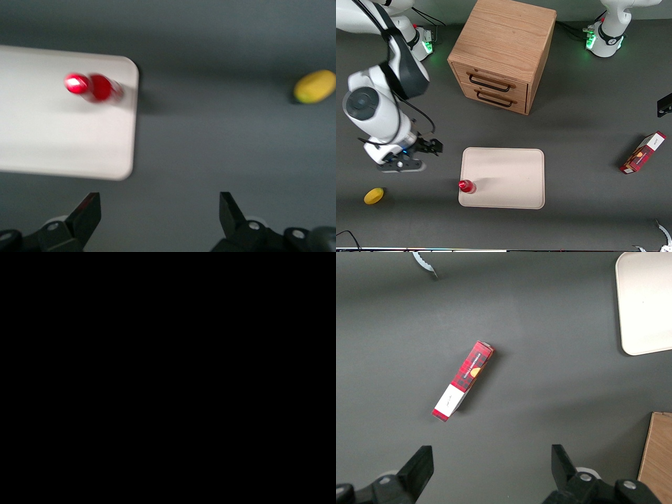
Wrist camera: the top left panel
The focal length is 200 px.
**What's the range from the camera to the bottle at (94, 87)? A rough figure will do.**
12 in

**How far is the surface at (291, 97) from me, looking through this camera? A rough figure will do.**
18 in

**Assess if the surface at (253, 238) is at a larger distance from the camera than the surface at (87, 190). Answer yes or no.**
no

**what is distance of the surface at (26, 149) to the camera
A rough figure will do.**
18 in

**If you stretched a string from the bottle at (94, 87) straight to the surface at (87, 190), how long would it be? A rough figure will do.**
11 in

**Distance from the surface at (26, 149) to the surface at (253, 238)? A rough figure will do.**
20 in

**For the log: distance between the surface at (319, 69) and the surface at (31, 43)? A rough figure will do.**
25 in

